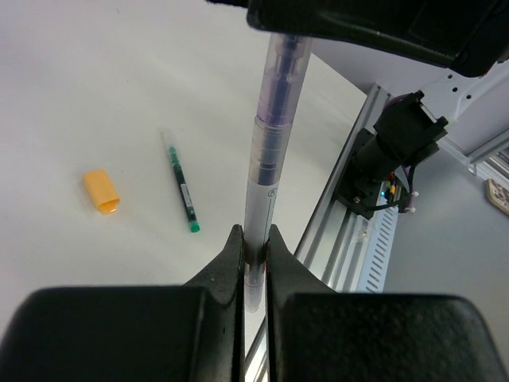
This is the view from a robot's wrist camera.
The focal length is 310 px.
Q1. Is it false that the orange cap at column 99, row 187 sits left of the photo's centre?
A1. No

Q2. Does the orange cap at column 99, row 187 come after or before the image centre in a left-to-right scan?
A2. Before

